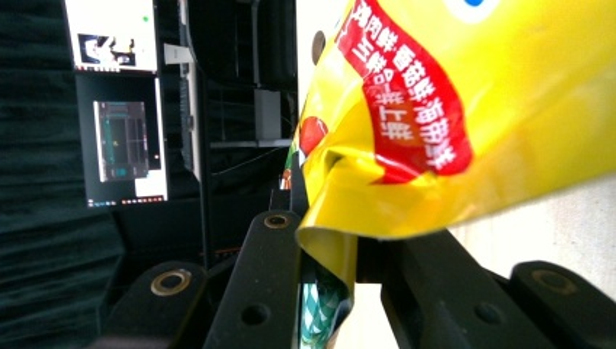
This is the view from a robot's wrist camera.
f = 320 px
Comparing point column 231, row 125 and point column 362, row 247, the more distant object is point column 231, row 125.
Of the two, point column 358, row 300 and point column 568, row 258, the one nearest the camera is point column 568, row 258.
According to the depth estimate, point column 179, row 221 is 1.73m from the camera.
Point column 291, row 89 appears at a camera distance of 1.25m.
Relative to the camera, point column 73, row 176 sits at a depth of 1.84m.
